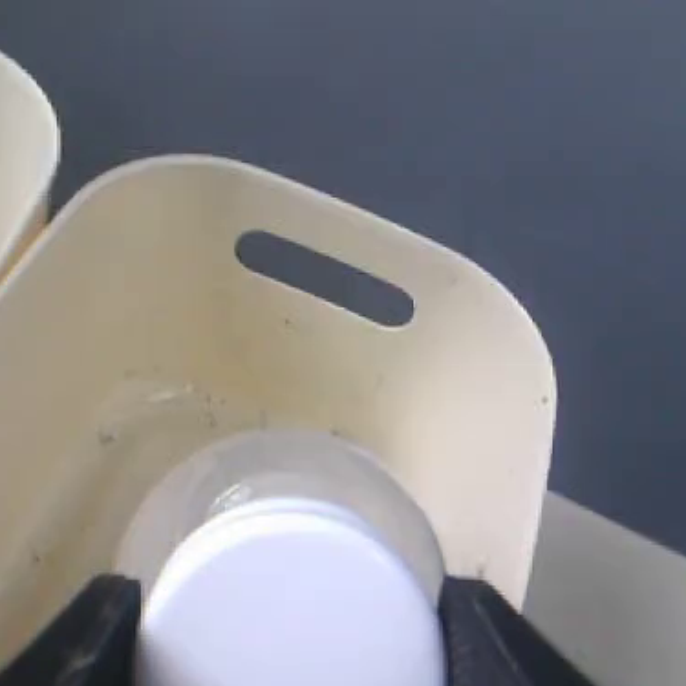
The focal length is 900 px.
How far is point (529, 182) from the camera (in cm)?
34.6
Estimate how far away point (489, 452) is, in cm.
31.6
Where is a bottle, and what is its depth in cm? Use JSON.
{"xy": [286, 562], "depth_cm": 10.6}
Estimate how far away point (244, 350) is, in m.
0.40
